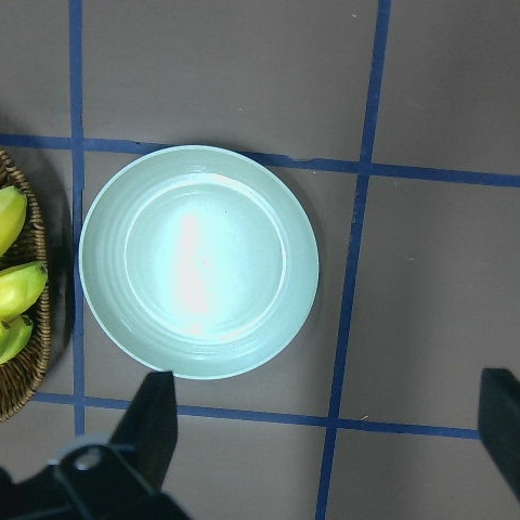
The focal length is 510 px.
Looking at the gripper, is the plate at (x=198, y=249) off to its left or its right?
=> left
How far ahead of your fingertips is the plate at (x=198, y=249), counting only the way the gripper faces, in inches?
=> 10.8 in
